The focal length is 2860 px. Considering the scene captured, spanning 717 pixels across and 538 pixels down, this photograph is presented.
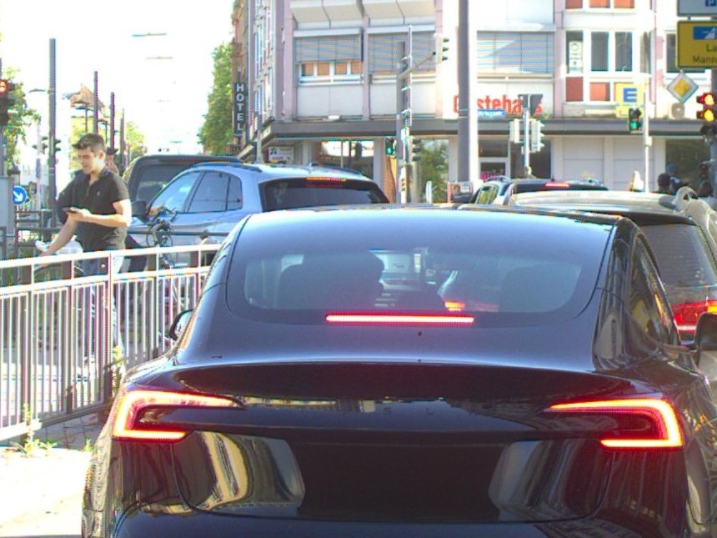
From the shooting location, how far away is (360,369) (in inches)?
295

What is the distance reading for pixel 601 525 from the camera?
747 cm

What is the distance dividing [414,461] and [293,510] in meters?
0.34

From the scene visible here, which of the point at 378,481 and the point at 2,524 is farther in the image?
the point at 2,524

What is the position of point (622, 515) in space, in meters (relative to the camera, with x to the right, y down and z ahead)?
(0.69, 0.64, 7.46)

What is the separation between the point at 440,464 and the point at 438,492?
2.9 inches

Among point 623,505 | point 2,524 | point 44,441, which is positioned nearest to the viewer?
point 623,505

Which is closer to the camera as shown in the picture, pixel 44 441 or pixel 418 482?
pixel 418 482

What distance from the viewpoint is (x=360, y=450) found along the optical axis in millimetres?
7494

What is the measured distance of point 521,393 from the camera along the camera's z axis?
24.4ft

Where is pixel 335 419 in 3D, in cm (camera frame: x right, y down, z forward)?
(-6, 39, 749)

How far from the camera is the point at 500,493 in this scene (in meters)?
7.44

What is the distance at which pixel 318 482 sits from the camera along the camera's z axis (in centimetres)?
746

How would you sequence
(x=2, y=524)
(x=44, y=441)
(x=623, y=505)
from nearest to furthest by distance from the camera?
(x=623, y=505)
(x=2, y=524)
(x=44, y=441)

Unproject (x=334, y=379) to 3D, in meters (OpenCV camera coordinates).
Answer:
(-0.06, 0.29, 7.47)

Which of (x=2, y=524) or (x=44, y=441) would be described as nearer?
(x=2, y=524)

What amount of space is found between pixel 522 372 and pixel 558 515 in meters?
0.38

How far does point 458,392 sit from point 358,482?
0.35 meters

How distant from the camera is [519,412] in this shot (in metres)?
7.40

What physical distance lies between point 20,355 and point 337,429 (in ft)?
21.3

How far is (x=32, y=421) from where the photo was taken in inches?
552

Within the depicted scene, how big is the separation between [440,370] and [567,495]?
0.55 metres

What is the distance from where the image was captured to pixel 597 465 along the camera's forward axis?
7.39 metres
